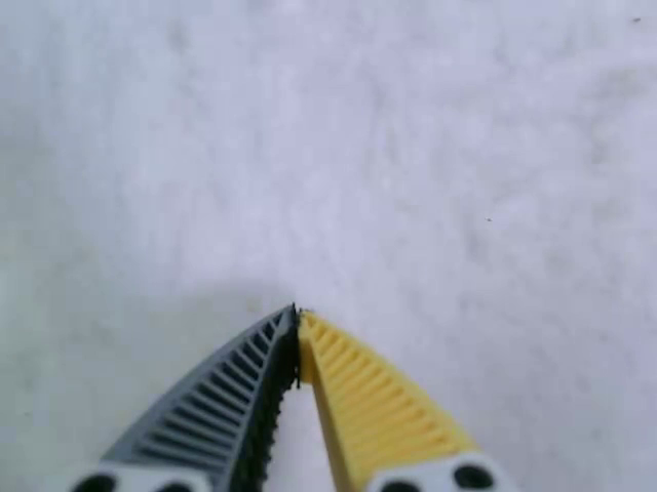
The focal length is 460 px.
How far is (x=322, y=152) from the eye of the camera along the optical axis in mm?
151

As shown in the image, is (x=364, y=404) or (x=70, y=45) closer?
(x=364, y=404)

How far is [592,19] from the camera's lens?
0.504 feet

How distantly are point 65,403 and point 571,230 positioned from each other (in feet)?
0.54

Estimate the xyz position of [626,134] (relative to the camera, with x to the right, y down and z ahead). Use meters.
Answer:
(0.095, -0.036, 0.148)

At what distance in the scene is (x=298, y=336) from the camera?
122 mm

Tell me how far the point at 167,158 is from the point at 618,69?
0.15 meters

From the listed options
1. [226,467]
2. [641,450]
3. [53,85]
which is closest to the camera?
[226,467]

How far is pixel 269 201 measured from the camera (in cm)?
14.9

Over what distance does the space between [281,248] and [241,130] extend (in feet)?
0.14

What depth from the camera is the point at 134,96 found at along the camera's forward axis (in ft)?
0.51

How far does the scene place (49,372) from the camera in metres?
0.14

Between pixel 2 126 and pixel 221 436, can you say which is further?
pixel 2 126

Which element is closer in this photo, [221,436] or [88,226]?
[221,436]

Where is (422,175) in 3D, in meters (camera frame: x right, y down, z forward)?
(0.030, -0.023, 0.149)

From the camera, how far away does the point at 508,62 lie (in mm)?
153

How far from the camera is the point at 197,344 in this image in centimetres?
14.3

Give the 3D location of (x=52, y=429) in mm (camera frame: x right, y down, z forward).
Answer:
(-84, 56, 140)

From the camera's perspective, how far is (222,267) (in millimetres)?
146

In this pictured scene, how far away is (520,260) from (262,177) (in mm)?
86

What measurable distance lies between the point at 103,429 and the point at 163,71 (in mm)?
116

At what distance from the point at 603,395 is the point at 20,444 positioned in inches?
6.91

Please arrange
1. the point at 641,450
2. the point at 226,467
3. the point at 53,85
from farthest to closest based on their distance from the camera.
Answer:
the point at 53,85 > the point at 641,450 > the point at 226,467
